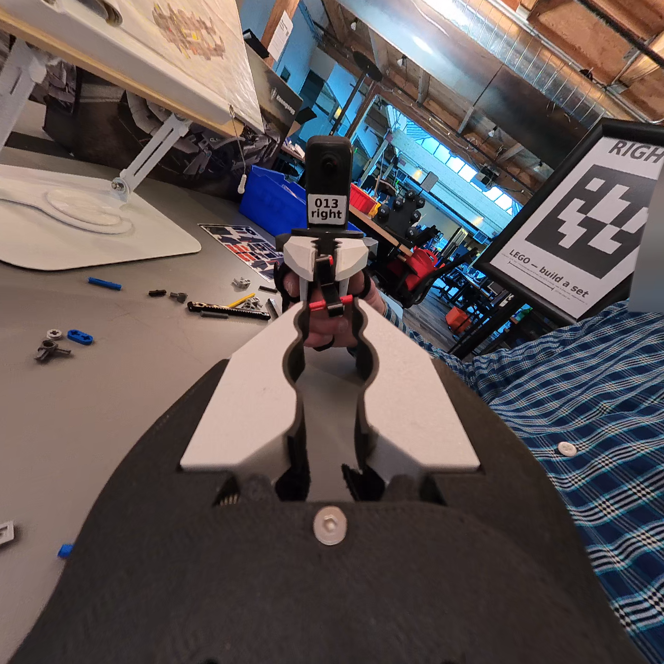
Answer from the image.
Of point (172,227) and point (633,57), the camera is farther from point (633,57).
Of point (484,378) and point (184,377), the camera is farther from point (484,378).
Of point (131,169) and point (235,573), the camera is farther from point (131,169).
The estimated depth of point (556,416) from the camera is 25 cm.
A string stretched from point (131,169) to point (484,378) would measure 55 cm.
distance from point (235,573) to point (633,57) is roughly 472 cm
